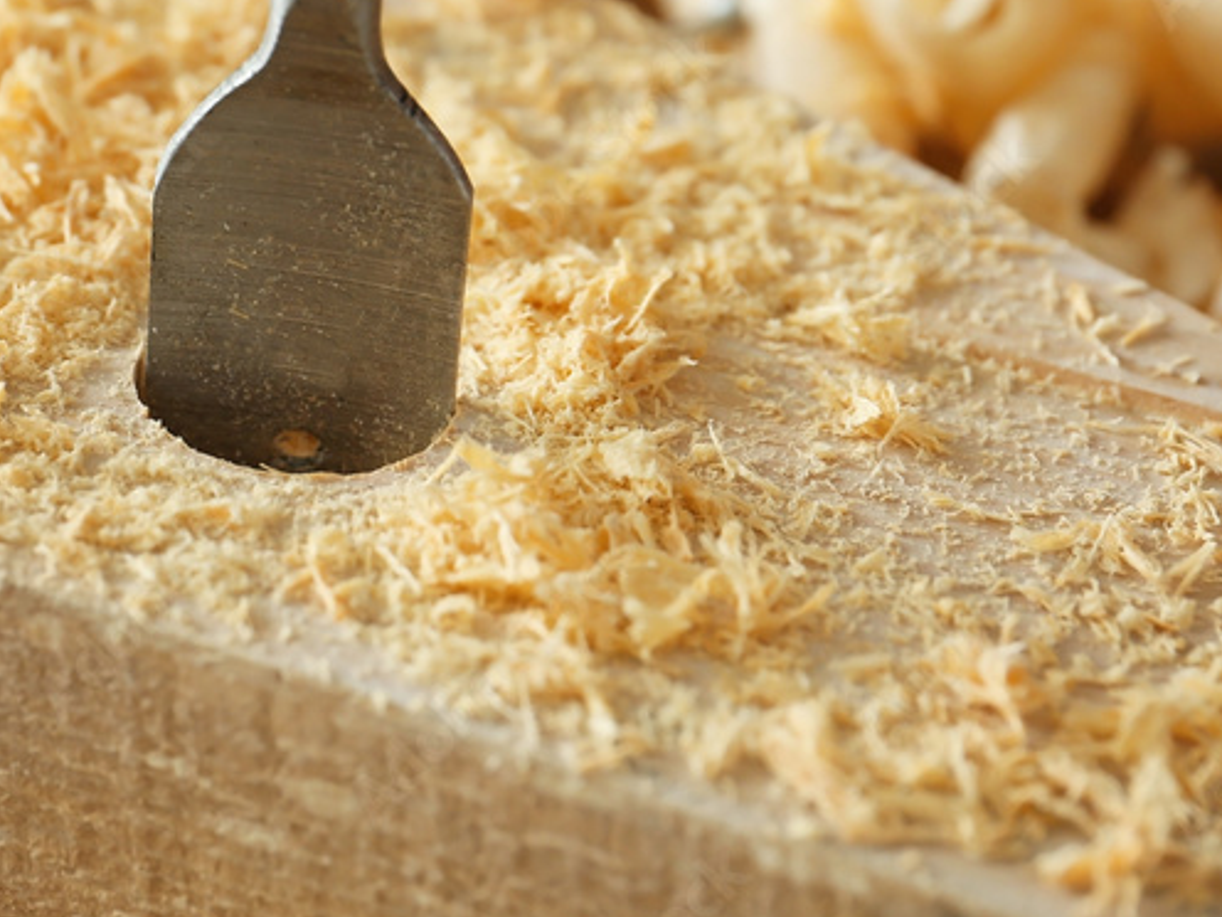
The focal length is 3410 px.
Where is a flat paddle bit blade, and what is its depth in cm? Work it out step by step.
Location: (309, 269)
Endpoints: (294, 467), (323, 57)
Size in the image = sqrt((323 - 294)^2 + (467 - 57)^2) = 411 px
Physical size ≈ 3.1 cm
Depth = focal length * physical size / size in the image = 3410 * 3.1 / 411 = 25.7 cm
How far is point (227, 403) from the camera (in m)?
0.263
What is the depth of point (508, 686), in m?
0.242
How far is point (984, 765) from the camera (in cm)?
23.8
